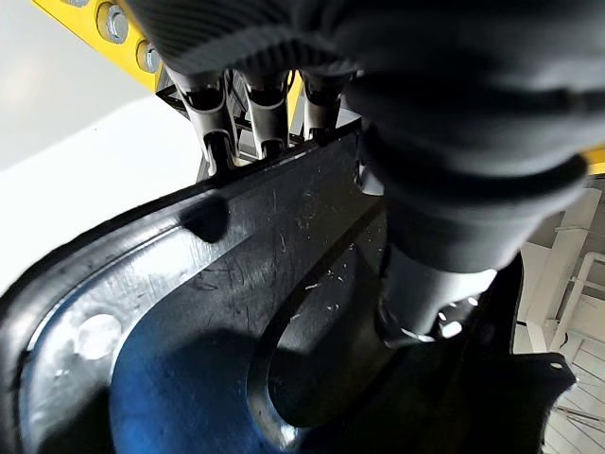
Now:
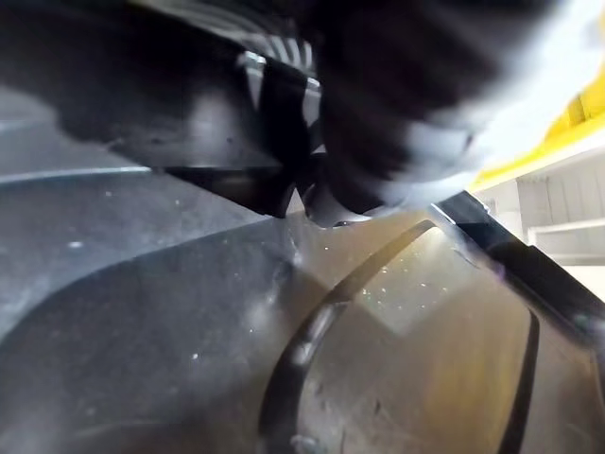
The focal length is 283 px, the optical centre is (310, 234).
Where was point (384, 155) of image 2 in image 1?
moved
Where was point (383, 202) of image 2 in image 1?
moved
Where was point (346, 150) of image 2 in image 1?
moved
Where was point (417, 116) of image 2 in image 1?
moved
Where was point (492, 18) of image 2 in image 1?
on the gripper
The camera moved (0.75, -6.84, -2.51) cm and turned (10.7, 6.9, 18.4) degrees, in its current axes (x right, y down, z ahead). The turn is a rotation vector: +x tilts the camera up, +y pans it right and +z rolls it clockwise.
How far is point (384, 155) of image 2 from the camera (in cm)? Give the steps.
Match in image 1: it moved, so can't triangulate
Estimated depth ≈ 6.2 cm
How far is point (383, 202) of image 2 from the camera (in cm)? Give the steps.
Match in image 1: it moved, so can't triangulate
Estimated depth ≈ 7.3 cm
